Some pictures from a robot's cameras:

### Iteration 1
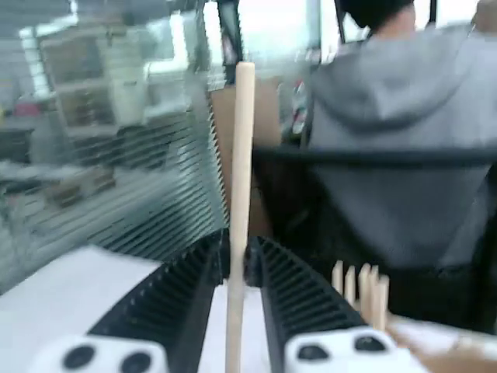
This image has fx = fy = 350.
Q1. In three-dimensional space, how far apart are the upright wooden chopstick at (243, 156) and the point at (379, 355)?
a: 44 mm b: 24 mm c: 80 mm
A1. c

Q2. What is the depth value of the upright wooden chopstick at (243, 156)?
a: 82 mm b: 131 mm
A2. b

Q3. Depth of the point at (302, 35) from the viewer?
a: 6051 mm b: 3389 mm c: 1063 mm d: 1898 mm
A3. d

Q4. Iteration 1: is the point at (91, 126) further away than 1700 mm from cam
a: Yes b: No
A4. b


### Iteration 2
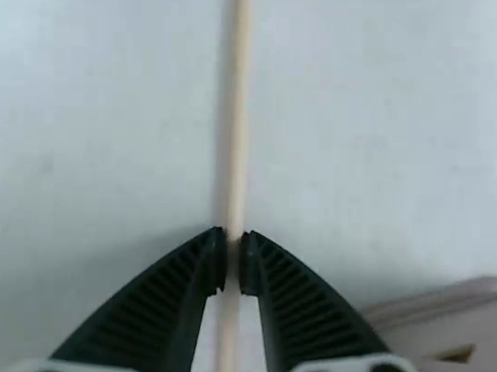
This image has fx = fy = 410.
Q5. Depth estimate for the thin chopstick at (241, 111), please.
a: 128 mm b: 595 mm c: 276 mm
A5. a

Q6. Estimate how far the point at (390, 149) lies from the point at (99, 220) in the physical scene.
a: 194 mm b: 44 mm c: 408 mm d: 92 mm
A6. d

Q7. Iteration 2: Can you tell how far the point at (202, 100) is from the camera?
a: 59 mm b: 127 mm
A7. b

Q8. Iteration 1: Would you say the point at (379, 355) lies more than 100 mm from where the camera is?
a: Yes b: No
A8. b

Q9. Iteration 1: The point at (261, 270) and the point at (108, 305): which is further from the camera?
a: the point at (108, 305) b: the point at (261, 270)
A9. a

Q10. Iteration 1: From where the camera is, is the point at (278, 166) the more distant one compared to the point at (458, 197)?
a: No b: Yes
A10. b

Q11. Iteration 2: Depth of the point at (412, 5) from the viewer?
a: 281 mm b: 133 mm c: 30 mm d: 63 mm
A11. b

